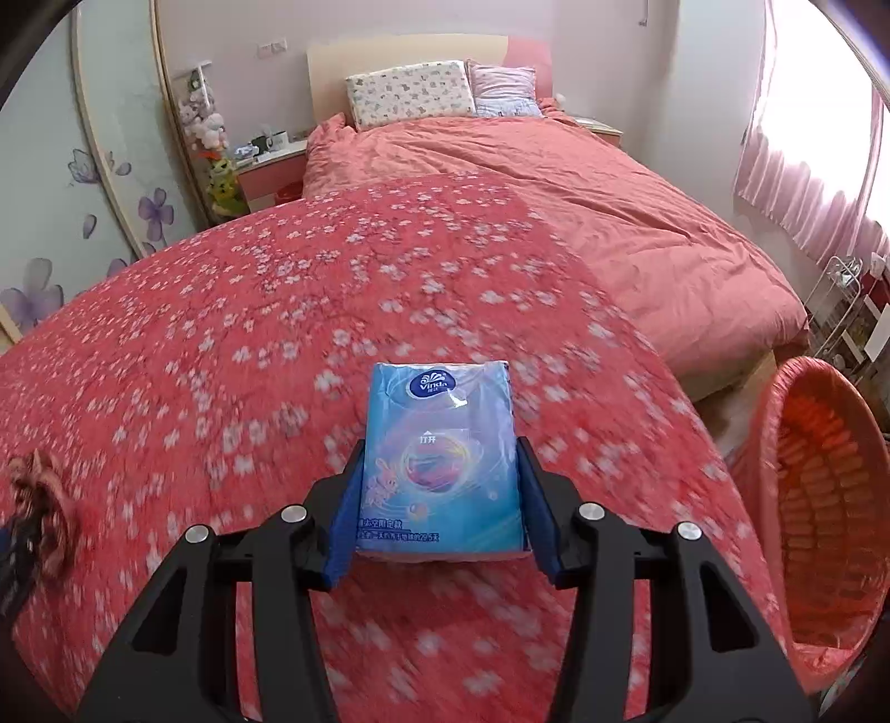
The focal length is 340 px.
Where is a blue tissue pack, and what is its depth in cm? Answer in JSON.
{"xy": [439, 445], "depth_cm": 10.1}
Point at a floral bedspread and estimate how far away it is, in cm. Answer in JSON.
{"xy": [222, 333], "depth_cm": 18.3}
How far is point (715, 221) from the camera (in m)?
0.855
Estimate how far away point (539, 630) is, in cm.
8.9
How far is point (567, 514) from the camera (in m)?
0.073
